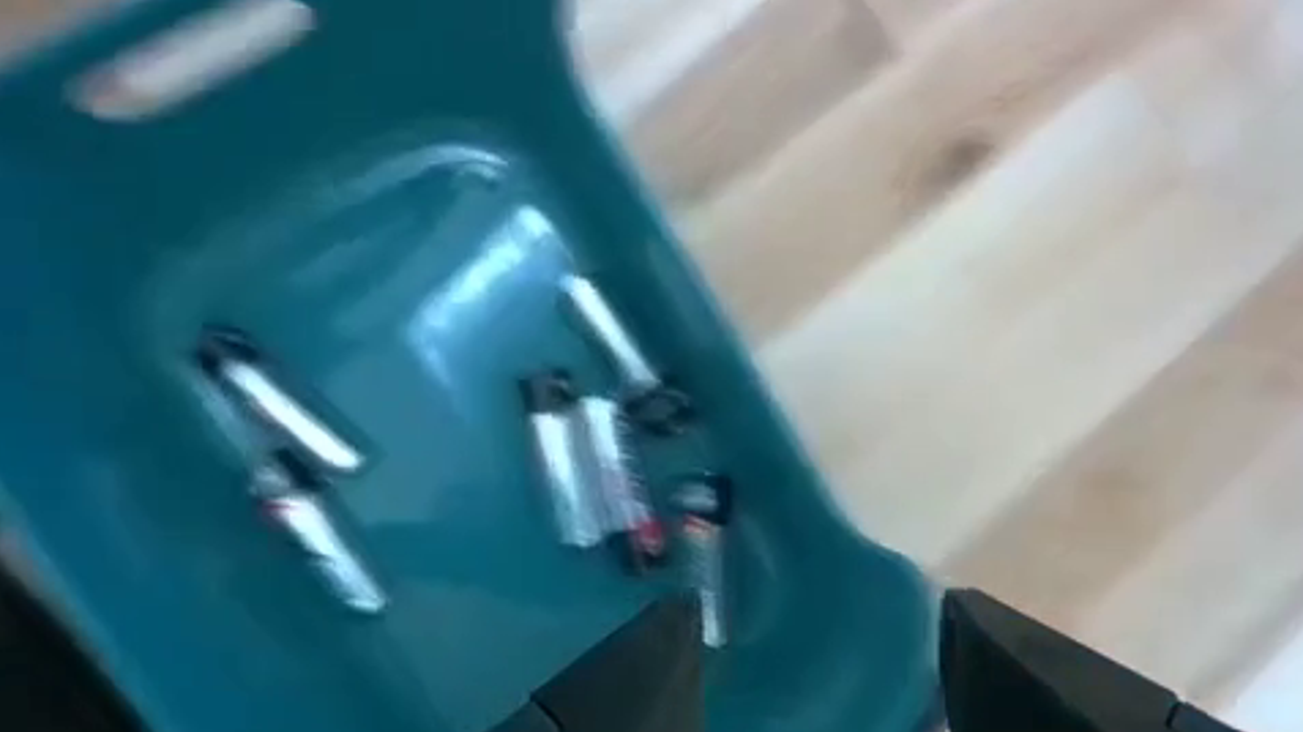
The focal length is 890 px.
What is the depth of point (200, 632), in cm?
20.4
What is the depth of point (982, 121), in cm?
27.8
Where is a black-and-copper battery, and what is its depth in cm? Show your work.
Pixel: (626, 514)
Edges: (586, 396), (647, 566)
Span in pixels = sqrt((647 - 586)^2 + (566 - 396)^2) = 181 px
Physical span: about 5.2 cm
Distance = focal length * physical span / span in pixels = 890 * 5.2 / 181 = 25.6 cm
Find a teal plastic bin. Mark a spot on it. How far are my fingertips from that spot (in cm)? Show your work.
Where the fingertips would meet: pixel (817, 642), depth: about 11.0 cm
Teal plastic bin: pixel (353, 206), depth: about 24.4 cm
Forward = object depth - fingertip depth = 24.4 - 11.0 = 13.4 cm
Right of the fingertips: about -11.6 cm
Down from the fingertips: about -9.7 cm
Total distance = sqrt(forward^2 + right^2 + down^2) = sqrt(13.4^2 + (-11.6)^2 + (-9.7)^2) = 20.2 cm
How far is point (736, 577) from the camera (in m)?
0.266
